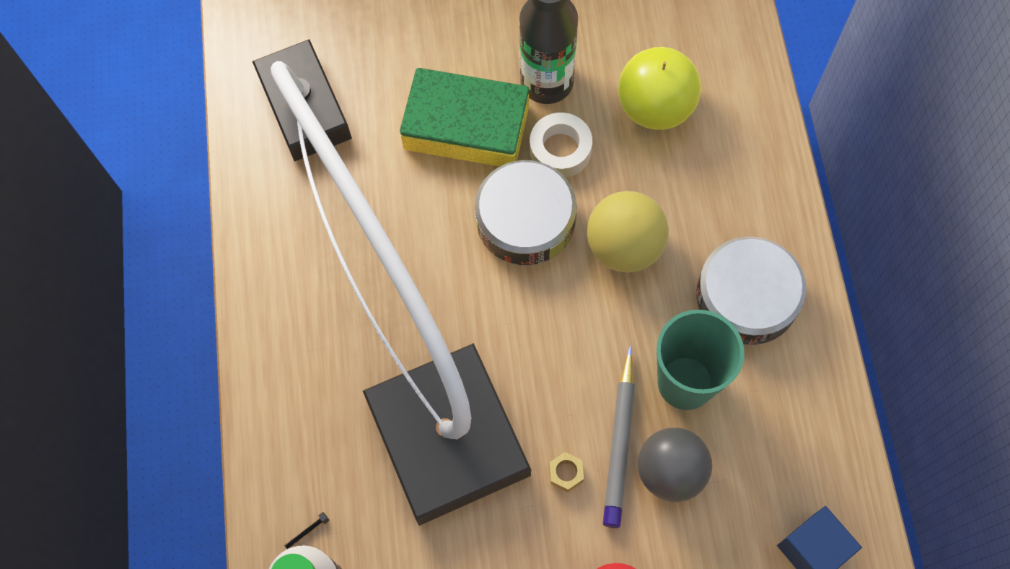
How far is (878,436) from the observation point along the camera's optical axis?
0.939 meters

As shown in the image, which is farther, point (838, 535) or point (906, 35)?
point (906, 35)

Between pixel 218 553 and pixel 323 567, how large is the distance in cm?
77.2

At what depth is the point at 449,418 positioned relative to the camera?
0.919m

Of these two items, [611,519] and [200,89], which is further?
[200,89]

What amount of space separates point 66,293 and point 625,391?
2.631 feet

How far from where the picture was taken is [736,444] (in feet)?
3.079

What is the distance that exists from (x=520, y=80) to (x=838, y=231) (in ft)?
2.583

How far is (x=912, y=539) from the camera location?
5.014 ft

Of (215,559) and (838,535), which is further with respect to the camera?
(215,559)

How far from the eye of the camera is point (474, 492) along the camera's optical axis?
2.951ft

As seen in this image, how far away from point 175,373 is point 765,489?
37.86 inches

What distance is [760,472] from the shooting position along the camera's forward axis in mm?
930

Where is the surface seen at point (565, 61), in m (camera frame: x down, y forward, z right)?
(-0.188, 0.990, 0.051)

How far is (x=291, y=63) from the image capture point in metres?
1.034

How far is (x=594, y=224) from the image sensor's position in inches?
37.48

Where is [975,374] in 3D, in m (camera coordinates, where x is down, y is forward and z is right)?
(0.098, 1.280, 0.511)
